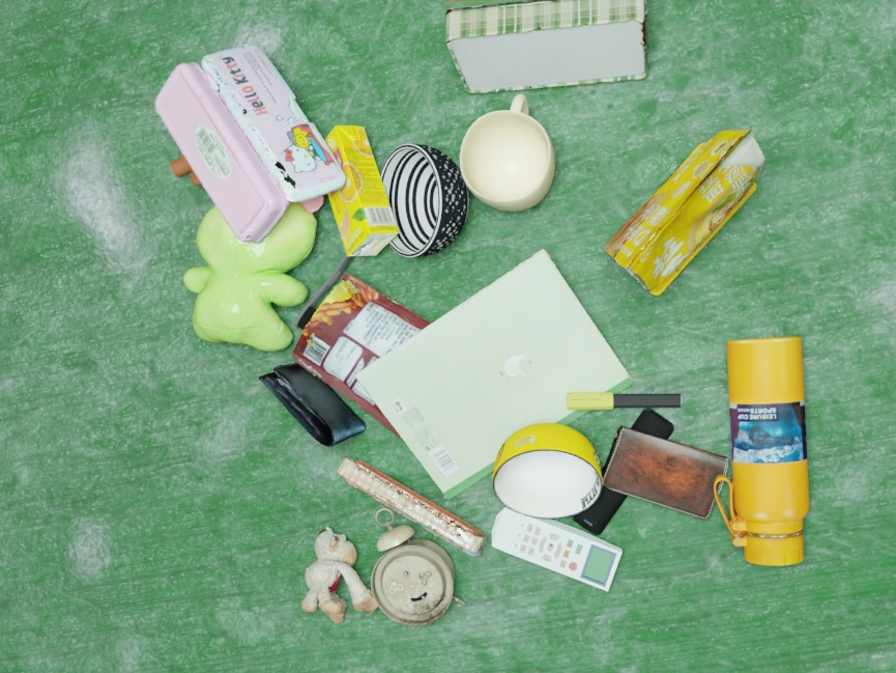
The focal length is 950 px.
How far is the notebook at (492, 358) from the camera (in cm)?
104.7
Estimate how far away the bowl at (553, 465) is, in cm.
102.6
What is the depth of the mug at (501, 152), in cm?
101.4
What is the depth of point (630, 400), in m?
1.024
